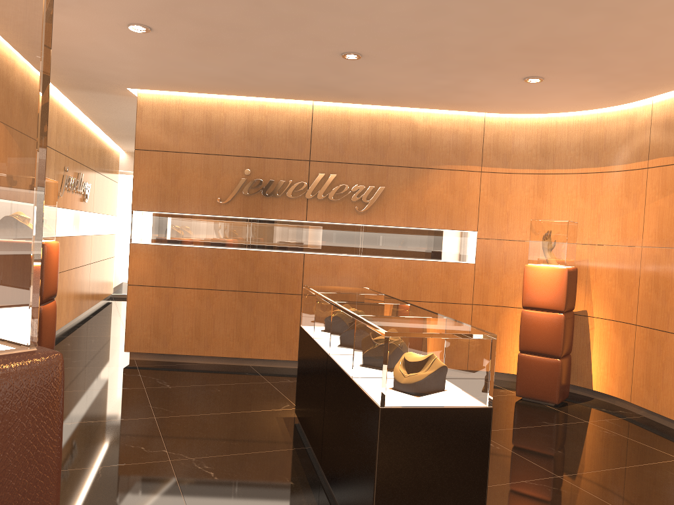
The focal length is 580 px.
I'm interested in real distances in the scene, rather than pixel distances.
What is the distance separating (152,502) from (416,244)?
15.1ft

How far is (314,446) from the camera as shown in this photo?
437 cm

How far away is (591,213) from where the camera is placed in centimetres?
677

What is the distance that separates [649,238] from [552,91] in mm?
1835

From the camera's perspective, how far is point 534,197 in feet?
23.5

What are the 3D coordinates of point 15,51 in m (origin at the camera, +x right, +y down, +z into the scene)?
(-0.40, -0.25, 0.72)

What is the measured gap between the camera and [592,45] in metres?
4.62

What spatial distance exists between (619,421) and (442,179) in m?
3.34

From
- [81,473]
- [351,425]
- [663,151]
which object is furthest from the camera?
[663,151]

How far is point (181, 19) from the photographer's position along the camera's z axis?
459 cm

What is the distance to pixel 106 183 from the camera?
11.6 meters

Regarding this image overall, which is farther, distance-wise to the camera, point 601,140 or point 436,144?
point 436,144

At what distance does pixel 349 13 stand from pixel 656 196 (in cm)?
383

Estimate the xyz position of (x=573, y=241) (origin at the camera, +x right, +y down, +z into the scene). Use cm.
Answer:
(260, -12, 641)

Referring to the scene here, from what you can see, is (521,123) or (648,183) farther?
(521,123)

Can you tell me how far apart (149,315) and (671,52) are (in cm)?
608

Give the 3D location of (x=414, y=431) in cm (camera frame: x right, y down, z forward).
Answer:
(38, 89, 290)

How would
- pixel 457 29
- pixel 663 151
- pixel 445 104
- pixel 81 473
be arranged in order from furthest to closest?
pixel 445 104 > pixel 663 151 > pixel 457 29 > pixel 81 473

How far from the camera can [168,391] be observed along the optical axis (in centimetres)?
595

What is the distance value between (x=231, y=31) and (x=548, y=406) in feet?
16.0

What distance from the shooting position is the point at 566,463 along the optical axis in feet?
15.1

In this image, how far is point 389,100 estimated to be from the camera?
685 cm
